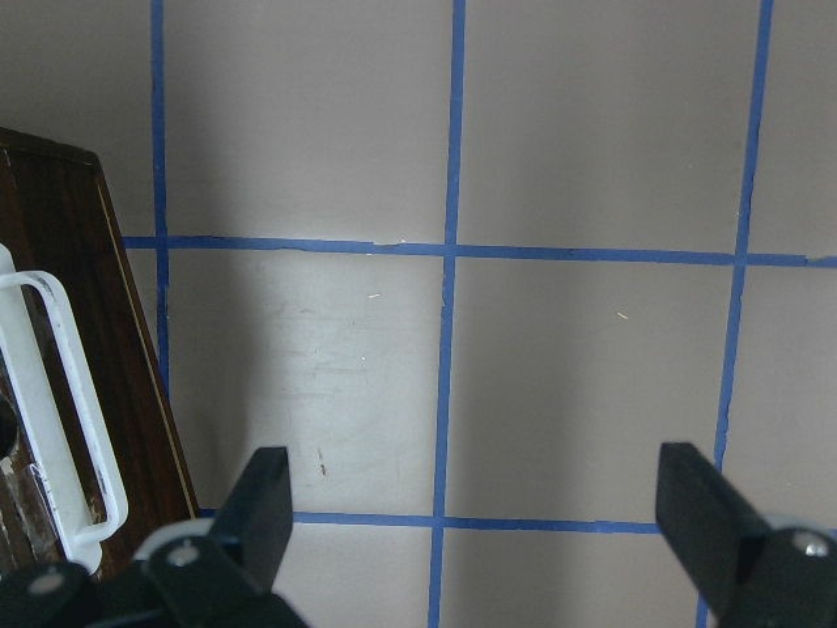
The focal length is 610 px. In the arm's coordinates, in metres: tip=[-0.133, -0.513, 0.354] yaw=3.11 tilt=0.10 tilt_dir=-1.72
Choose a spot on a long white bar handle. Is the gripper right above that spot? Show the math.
Long white bar handle: pixel (80, 535)
Spot straight below the gripper: (448, 314)
Error right in the picture: about -0.222 m
Error up in the picture: about -0.111 m
Picture right, in the arm's axes = (cos(yaw), sin(yaw)) = (cos(3.11), sin(3.11)) = (-1.000, 0.032)
Picture up, in the arm's axes = (-sin(yaw), cos(yaw)) = (-0.032, -1.000)
Move = error right * picture right + error up * picture up = -0.222 * (-1.000, 0.032) + (-0.111) * (-0.032, -1.000) = (0.226, 0.104) m
New position = tip + move = (-0.133, -0.513) + (0.226, 0.104) = (0.093, -0.409) m
Length of the move = sqrt(0.226^2 + 0.104^2) = 0.249 m
Lined up (within 0.02 m)? 0.249 >= 0.02, so no
